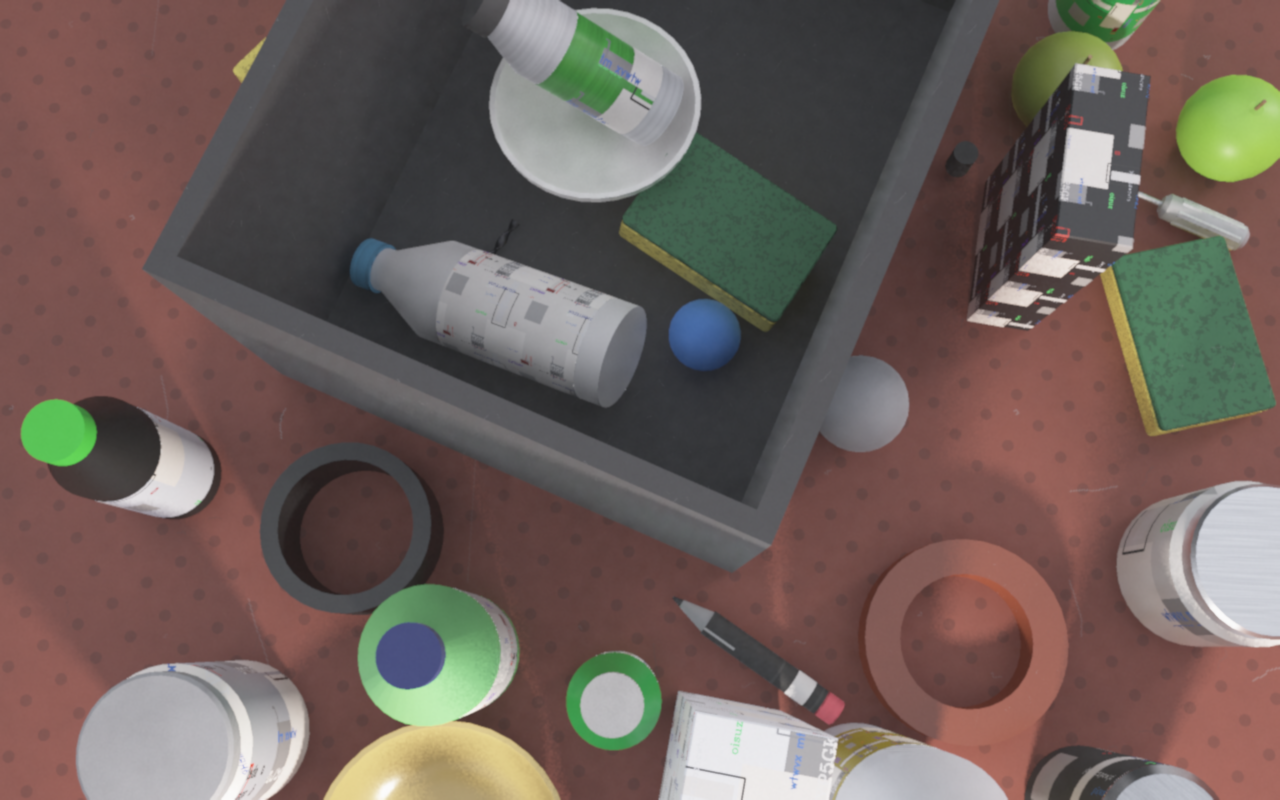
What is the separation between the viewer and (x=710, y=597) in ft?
2.422

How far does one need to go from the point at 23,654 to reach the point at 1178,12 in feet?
2.698

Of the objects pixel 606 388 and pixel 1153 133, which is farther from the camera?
pixel 1153 133

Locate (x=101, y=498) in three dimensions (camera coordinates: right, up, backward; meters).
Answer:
(-0.276, -0.050, -0.637)

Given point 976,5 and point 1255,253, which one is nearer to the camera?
point 976,5

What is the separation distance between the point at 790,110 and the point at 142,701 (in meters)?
0.509

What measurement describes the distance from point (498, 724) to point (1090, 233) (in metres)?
0.422

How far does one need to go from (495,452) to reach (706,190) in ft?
0.653

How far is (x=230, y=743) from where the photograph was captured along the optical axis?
592mm

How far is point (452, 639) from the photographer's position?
1.931ft

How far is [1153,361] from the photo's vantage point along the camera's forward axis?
74.1 centimetres

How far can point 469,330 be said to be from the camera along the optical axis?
2.294 feet

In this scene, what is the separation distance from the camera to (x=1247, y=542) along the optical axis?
2.118 feet

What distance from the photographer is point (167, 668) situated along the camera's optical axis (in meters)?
0.616

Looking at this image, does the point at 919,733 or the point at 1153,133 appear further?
the point at 1153,133

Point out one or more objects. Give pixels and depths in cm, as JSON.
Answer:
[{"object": "cap", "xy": [961, 159], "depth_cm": 76.7}, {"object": "ball", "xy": [866, 406], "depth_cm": 70.3}]

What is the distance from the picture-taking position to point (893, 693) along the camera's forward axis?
705 mm

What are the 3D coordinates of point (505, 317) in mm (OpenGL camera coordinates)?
(-74, 46, -689)
